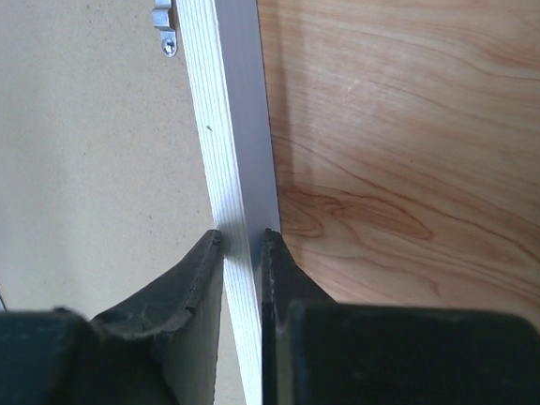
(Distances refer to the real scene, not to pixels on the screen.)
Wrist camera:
> What is the direct line distance between the spot at pixel (60, 262) and the spot at pixel (242, 238)? Round it.
18 cm
> Which of these is closer to the viewer: the spot at pixel (82, 234) or the spot at pixel (242, 238)?
the spot at pixel (242, 238)
> What's the camera's distance to the spot at pixel (29, 157)? Round it.
24 cm
> how far away is the spot at pixel (60, 262) from the camera in this shot
Round it.
27 cm
> How much distance separates the camera from the spot at pixel (511, 4)? Round it.
9 cm
> i need the depth for the spot at pixel (354, 263)
Round it.
15 cm
> Quick one: depth of the spot at pixel (82, 217)? Round it.
23 cm
> What's the 3D distance the spot at pixel (82, 217) to the spot at pixel (511, 4)? Round it.
22 cm
